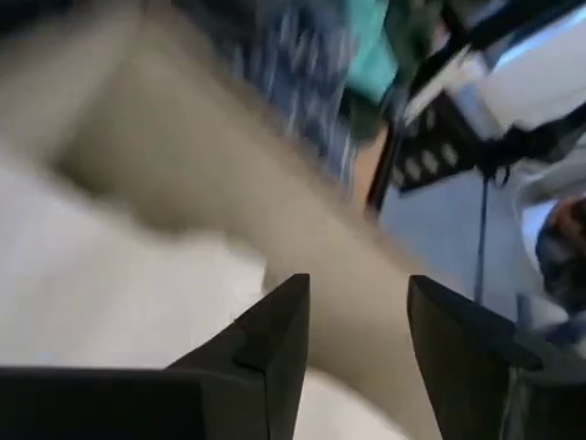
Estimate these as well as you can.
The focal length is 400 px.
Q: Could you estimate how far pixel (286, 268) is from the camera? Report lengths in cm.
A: approx. 24.7 cm
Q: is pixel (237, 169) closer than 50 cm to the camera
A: yes
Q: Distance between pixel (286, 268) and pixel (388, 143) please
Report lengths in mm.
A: approx. 449 mm
